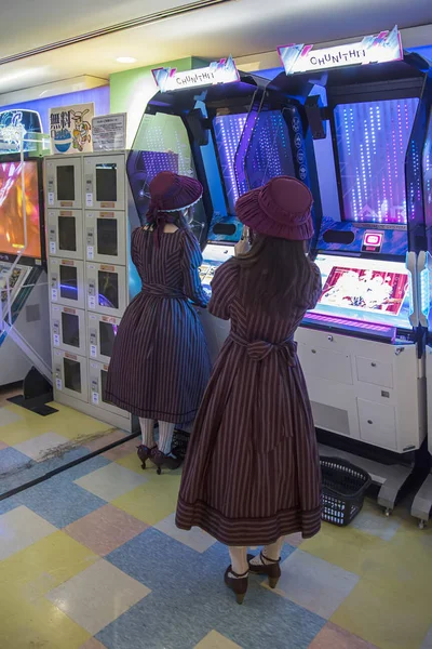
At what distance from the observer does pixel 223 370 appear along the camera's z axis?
2305mm

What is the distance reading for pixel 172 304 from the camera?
11.0 feet

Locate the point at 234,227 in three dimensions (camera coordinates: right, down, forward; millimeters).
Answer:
(129, -661, 3801)

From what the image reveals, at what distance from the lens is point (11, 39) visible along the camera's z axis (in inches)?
179

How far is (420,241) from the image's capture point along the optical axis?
2.71 m

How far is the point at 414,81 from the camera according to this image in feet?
9.11

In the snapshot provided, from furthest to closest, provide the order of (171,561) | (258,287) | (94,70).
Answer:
(94,70) → (171,561) → (258,287)

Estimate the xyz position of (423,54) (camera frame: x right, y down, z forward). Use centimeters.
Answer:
(140, -181, 374)

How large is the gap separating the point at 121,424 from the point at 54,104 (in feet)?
15.0

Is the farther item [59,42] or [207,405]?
[59,42]

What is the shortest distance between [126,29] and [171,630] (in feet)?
12.7

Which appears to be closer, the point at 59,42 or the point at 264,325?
the point at 264,325

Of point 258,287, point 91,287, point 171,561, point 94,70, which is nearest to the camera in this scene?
point 258,287

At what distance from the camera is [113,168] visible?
3750 mm

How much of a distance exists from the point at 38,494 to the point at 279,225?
7.13ft

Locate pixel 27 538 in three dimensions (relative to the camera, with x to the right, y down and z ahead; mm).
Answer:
(-949, 1074, 2799)

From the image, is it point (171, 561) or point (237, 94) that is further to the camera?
point (237, 94)

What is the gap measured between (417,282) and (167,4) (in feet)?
7.66

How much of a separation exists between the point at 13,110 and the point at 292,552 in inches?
174

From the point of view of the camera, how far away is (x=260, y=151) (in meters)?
3.32

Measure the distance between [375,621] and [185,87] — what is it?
306 centimetres

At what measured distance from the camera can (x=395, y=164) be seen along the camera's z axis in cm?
302

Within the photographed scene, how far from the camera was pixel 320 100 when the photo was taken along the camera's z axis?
317cm
